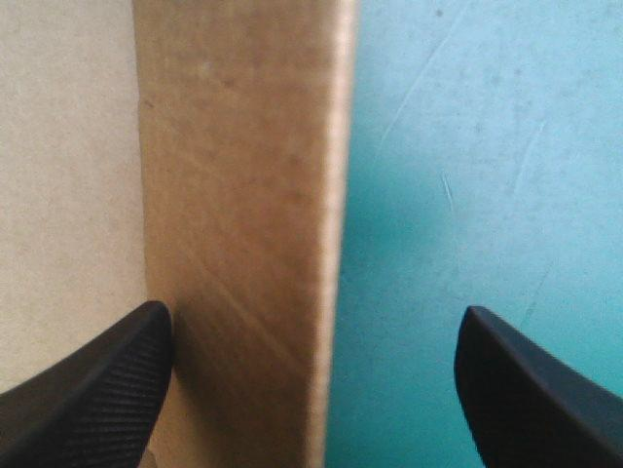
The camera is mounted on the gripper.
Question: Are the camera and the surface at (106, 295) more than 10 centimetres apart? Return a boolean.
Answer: True

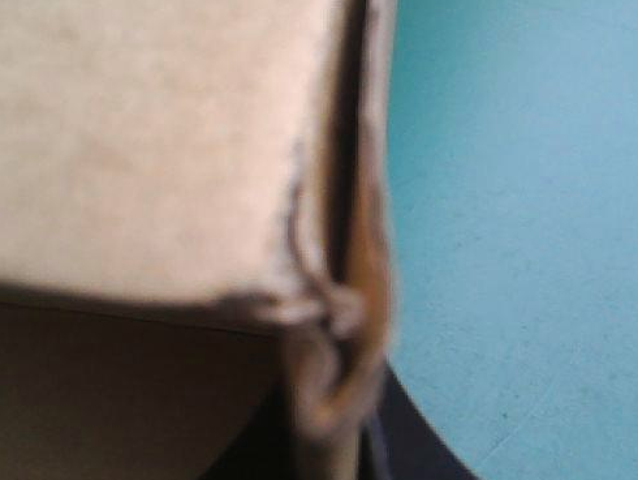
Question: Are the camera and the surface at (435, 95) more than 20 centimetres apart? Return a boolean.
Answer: True

